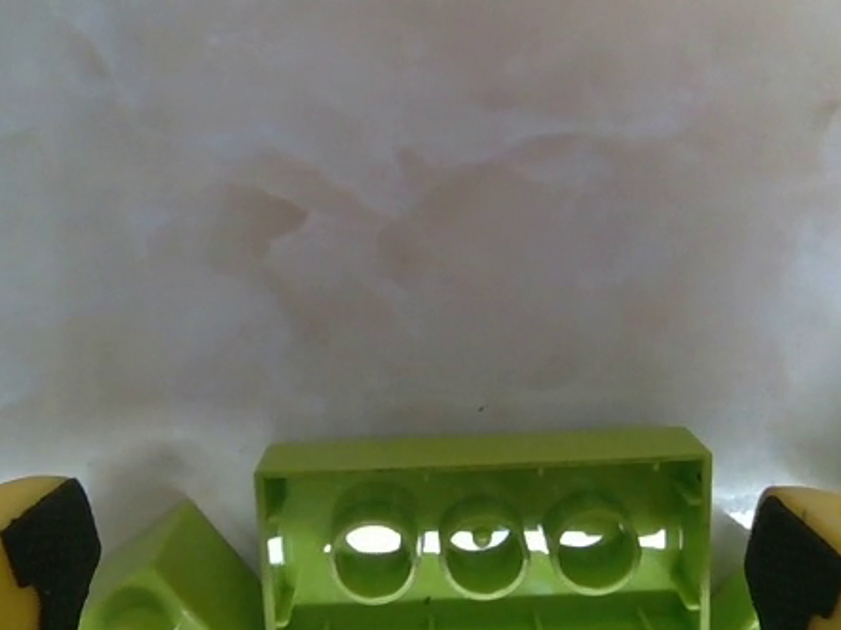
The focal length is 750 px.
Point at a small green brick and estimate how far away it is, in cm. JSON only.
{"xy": [532, 545], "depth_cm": 11.1}
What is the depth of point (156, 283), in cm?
11.4
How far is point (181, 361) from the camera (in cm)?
11.6
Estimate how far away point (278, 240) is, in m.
0.113
